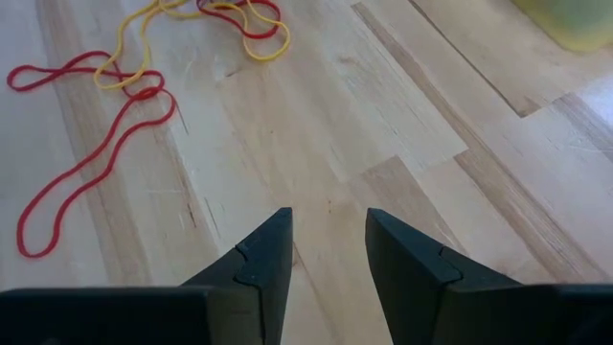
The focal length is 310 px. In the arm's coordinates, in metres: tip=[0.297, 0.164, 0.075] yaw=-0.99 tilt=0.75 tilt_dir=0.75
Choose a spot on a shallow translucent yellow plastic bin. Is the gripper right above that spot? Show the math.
Shallow translucent yellow plastic bin: at (576, 20)
Going straight down, the gripper lands at: (346, 254)
Gap right in the picture ≈ 0.183 m
Gap up in the picture ≈ 0.172 m
Picture right, in the arm's axes = (cos(yaw), sin(yaw)) = (cos(-0.99), sin(-0.99)) = (0.549, -0.836)
Picture up, in the arm's axes = (-sin(yaw), cos(yaw)) = (0.836, 0.549)
Move = gap right × picture right + gap up × picture up = 0.183 × (0.549, -0.836) + 0.172 × (0.836, 0.549) = (0.244, -0.059) m
Goal = tip + move = (0.297, 0.164) + (0.244, -0.059) = (0.541, 0.105) m
Length of the move = √(0.244² + (-0.059)²) = 0.251 m
Lined up (within 0.02 m)? 0.251 ≥ 0.02, so no
